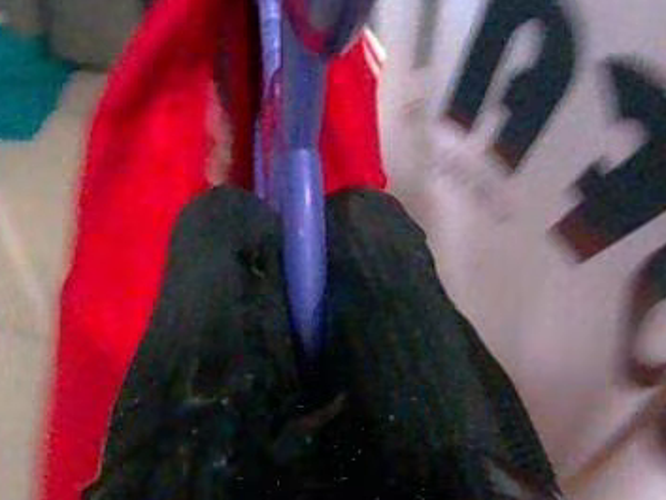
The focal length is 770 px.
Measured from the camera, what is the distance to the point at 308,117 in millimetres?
83

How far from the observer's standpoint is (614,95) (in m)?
0.304

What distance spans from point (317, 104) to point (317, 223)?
13mm

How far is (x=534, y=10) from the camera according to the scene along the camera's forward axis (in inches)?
12.61

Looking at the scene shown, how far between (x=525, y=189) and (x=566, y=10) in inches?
3.60

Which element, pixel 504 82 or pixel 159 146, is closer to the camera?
pixel 159 146

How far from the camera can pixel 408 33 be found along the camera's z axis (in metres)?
0.388

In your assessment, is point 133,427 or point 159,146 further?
point 159,146

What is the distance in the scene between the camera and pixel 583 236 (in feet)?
1.133

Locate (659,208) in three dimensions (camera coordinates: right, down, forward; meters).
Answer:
(0.124, -0.017, 0.305)

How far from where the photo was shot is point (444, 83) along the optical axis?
1.265ft

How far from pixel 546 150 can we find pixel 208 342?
0.306 metres

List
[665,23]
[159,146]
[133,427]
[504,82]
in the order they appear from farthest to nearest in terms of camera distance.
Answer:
1. [504,82]
2. [665,23]
3. [159,146]
4. [133,427]

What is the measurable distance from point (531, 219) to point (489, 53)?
8.1 cm

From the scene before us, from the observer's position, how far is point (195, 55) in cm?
14.0

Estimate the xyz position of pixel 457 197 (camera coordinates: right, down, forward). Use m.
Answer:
(0.065, -0.029, 0.411)

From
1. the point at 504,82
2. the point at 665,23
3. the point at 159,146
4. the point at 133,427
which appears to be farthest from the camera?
the point at 504,82

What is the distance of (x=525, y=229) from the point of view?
14.87 inches

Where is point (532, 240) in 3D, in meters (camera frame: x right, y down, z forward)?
(0.094, -0.006, 0.375)

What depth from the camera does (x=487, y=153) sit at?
0.381 meters

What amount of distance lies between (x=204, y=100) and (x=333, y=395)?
8.9 cm

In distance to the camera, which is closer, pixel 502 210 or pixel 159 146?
pixel 159 146
